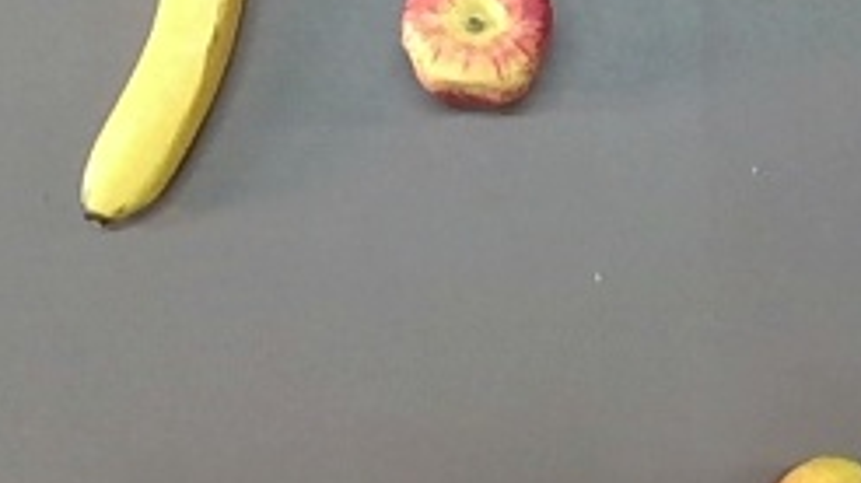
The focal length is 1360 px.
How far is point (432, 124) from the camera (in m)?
0.643
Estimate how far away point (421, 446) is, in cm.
65.8
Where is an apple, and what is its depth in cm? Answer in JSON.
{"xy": [477, 5], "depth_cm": 57.8}
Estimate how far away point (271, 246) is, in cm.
65.0
